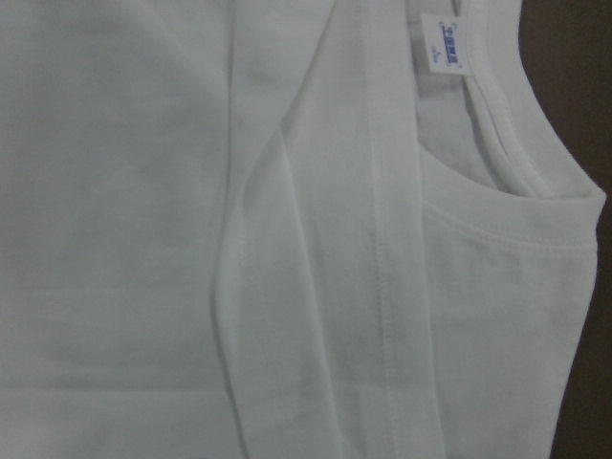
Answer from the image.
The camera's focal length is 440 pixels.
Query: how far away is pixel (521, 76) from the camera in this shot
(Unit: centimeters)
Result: 21.5 cm
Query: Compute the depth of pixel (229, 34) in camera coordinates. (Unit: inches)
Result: 8.4 in
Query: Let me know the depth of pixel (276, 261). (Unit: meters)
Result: 0.197 m
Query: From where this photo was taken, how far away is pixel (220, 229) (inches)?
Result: 7.8 in
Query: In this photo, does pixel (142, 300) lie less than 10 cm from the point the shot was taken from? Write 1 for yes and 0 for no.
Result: 0
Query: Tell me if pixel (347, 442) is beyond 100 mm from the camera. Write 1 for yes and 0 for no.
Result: 1
